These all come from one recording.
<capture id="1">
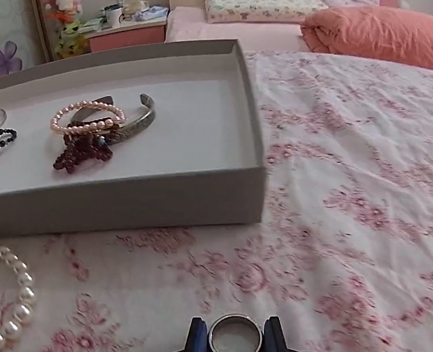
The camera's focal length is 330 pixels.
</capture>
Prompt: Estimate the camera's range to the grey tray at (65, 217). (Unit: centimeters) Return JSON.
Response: {"answer_cm": 15.3}

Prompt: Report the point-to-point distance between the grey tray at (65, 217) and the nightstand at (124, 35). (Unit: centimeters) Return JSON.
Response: {"answer_cm": 185.3}

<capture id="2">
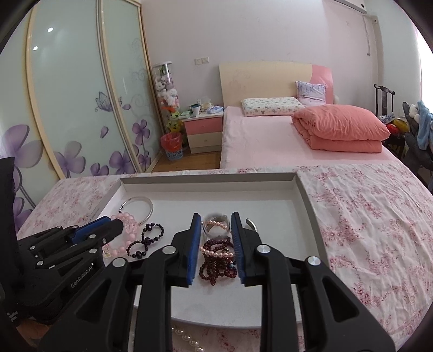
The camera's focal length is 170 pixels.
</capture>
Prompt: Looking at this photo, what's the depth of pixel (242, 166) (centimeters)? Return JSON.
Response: {"answer_cm": 88.4}

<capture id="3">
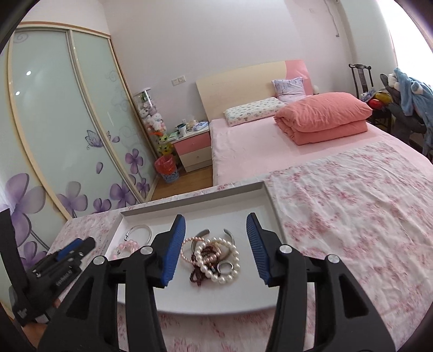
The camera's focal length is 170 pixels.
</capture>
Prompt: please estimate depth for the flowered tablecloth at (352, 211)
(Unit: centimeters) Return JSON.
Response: {"answer_cm": 19.6}

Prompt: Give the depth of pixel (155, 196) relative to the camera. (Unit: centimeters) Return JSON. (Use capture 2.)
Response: {"answer_cm": 28.2}

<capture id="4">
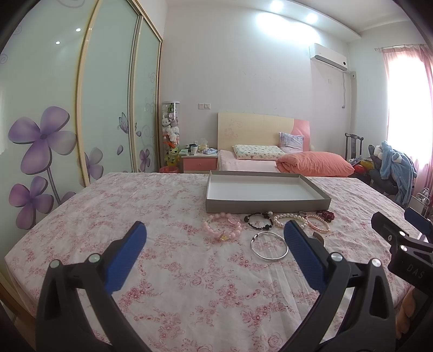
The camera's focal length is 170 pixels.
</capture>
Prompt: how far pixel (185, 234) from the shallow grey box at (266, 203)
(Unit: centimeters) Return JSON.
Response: {"answer_cm": 18.5}

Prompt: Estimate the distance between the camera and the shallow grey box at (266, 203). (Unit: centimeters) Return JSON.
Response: {"answer_cm": 35.4}

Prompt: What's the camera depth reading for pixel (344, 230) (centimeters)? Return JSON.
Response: {"answer_cm": 28.0}

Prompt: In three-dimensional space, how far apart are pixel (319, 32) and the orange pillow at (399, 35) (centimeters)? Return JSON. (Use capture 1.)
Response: {"answer_cm": 36.2}

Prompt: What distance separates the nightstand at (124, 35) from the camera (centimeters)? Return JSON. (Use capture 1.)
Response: {"answer_cm": 174.4}

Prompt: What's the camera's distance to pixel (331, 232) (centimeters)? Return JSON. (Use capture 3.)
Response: {"answer_cm": 18.7}

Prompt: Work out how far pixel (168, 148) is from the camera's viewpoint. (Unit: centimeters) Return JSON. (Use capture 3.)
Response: {"answer_cm": 205.1}

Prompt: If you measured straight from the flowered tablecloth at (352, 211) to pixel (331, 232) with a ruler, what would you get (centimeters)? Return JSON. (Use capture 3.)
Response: {"answer_cm": 5.8}

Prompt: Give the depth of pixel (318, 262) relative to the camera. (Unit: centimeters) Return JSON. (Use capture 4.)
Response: {"answer_cm": 6.2}

